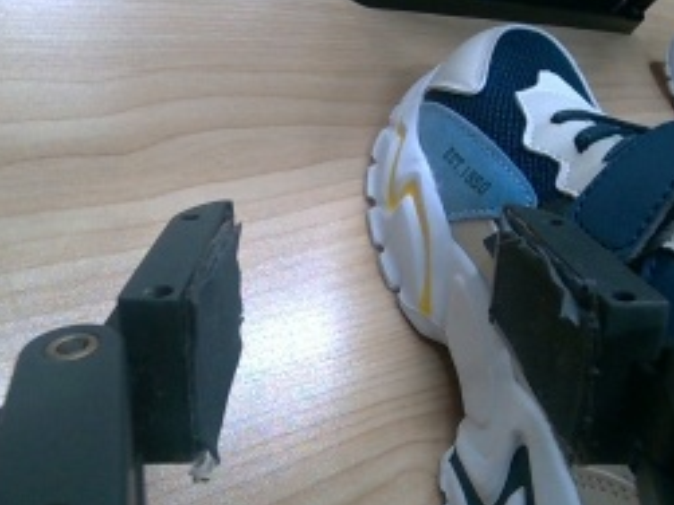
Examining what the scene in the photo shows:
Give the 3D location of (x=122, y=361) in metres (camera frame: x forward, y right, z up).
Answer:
(0.070, -0.026, -0.013)

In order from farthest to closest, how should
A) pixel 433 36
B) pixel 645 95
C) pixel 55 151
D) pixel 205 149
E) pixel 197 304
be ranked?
pixel 645 95, pixel 433 36, pixel 205 149, pixel 55 151, pixel 197 304

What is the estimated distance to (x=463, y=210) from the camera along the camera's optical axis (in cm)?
16.1

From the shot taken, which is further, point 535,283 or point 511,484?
point 511,484

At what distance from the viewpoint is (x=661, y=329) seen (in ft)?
0.243

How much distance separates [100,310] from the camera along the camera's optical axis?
0.445ft

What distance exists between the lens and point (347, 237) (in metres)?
0.184

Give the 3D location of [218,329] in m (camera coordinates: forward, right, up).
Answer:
(0.090, -0.018, -0.012)

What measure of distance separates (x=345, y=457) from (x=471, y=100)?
0.113 m

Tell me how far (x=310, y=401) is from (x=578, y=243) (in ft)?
0.269

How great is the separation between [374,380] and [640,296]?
0.312 ft

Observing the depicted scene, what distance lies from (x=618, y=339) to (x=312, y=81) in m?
0.170

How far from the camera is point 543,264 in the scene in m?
0.090

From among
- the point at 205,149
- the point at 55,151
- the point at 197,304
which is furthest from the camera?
the point at 205,149

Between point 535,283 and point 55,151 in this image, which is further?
point 55,151

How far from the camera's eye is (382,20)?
0.880ft

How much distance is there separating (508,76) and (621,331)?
13.8 cm

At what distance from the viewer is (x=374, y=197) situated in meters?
0.195

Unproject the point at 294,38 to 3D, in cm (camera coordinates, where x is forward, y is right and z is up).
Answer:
(23.0, -1.7, 8.4)

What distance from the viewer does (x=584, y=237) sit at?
3.69 inches

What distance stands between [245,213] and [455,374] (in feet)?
0.258

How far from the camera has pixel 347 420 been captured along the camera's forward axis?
15.0 centimetres

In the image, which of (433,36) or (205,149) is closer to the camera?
(205,149)
